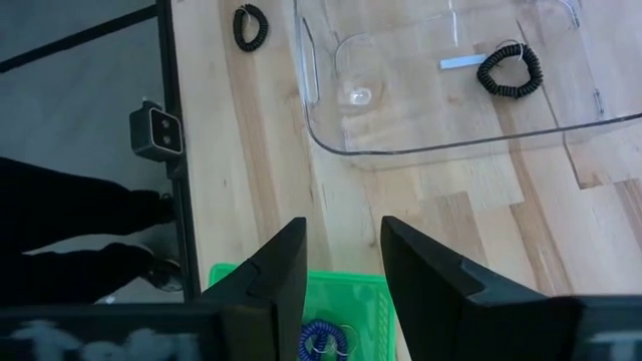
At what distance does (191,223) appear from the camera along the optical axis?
0.349 metres

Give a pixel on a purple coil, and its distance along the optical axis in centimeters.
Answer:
(323, 340), 28.4 centimeters

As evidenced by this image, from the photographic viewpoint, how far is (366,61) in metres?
0.337

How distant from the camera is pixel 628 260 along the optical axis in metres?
0.256

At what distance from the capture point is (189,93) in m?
0.379

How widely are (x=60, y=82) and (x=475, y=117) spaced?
6.507 ft

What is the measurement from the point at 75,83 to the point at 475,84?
1888 millimetres

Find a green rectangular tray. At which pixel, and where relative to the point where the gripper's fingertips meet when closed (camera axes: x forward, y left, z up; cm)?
(344, 299), offset (18.6, -1.2, -8.9)

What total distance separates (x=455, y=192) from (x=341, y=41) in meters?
0.194

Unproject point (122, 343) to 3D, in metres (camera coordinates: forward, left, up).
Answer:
(0.036, 0.022, -0.018)

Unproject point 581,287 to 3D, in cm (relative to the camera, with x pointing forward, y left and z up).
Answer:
(26.0, -21.1, -8.6)

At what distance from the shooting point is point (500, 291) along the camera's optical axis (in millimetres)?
60

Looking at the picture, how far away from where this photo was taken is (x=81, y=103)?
1.547 m

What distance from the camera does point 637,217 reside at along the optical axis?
260 millimetres

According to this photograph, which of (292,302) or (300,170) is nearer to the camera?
(292,302)

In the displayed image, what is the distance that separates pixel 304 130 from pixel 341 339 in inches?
7.87

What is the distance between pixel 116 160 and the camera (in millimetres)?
1434

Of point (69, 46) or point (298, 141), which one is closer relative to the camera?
point (298, 141)

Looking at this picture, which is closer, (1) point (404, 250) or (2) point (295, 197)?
(1) point (404, 250)
